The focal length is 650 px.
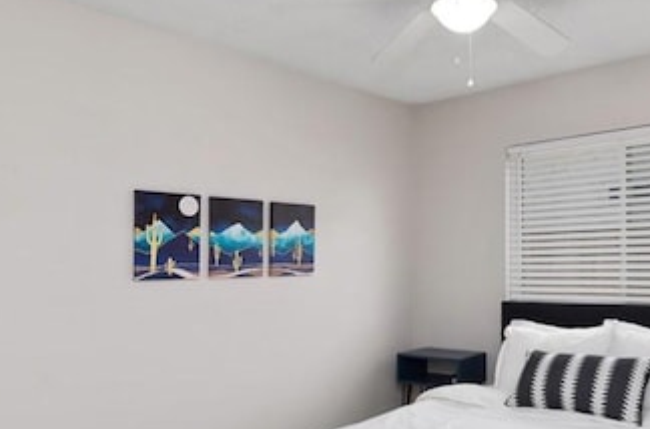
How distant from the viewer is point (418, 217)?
454cm

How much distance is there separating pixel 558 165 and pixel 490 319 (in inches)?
42.3

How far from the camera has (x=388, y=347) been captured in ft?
14.2

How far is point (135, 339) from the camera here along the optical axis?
3.18m

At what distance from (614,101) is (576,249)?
88cm

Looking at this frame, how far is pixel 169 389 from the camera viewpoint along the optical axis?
3266 millimetres

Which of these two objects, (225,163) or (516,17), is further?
(225,163)

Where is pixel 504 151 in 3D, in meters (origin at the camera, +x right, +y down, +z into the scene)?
(1.15, -0.40, 4.03)

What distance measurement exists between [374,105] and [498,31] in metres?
1.33

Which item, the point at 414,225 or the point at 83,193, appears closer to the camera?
the point at 83,193

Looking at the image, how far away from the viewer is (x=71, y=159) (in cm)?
305

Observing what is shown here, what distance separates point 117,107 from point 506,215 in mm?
2254

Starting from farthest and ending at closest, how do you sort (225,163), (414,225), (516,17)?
1. (414,225)
2. (225,163)
3. (516,17)

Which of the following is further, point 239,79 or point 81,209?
point 239,79

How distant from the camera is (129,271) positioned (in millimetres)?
3185

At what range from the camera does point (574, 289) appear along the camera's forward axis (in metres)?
3.63

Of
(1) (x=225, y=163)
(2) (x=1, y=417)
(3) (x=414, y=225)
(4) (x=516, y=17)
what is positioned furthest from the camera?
(3) (x=414, y=225)

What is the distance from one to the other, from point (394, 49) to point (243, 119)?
1.26 metres

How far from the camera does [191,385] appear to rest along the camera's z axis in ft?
11.0

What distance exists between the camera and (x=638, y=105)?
337cm

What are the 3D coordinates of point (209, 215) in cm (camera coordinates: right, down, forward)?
(-56, 2, 348)

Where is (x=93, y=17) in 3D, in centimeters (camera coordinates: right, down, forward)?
(-97, -85, 316)

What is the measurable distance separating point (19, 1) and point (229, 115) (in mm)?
1014
